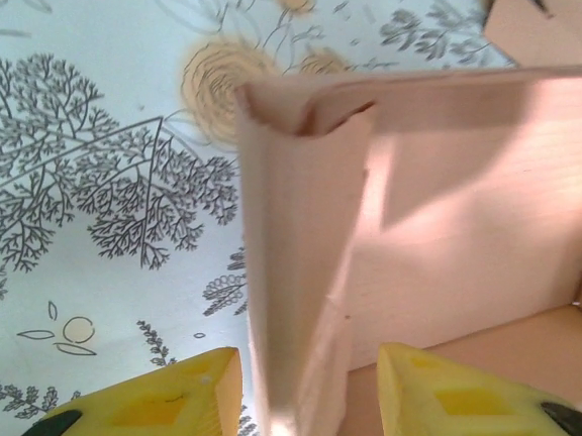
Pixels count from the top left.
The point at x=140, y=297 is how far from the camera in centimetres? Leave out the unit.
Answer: 11.7
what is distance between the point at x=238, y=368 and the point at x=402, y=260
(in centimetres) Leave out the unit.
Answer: 6.1
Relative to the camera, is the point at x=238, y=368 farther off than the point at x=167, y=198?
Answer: No.
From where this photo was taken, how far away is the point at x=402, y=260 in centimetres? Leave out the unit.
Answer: 12.4
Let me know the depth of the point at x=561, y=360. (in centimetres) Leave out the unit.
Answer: 14.2
